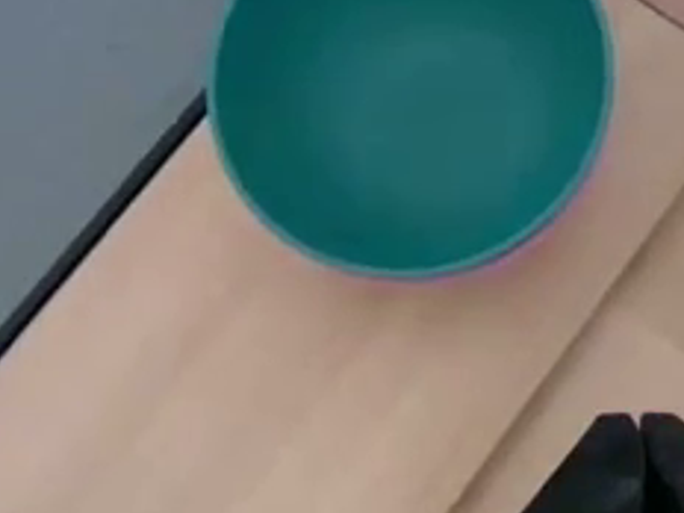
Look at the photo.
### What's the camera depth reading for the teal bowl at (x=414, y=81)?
0.414 m

